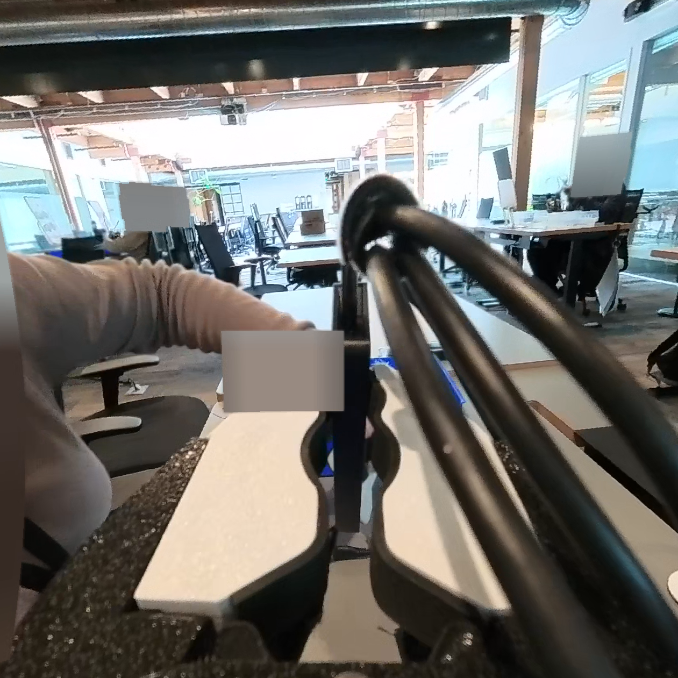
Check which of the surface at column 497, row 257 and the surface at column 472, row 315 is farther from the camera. The surface at column 472, row 315.
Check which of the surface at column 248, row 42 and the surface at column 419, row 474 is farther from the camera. The surface at column 248, row 42.
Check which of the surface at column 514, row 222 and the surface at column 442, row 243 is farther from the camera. The surface at column 514, row 222.
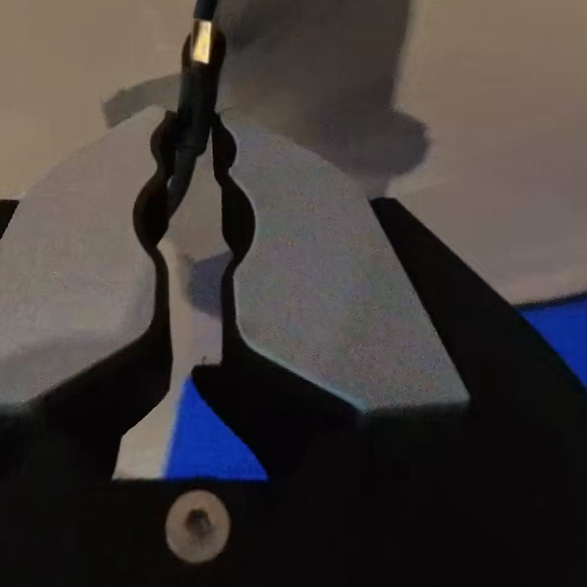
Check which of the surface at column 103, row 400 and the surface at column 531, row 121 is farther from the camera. The surface at column 531, row 121.
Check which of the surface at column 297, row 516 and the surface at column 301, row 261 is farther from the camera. The surface at column 301, row 261.
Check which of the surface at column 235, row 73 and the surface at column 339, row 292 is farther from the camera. The surface at column 235, row 73.
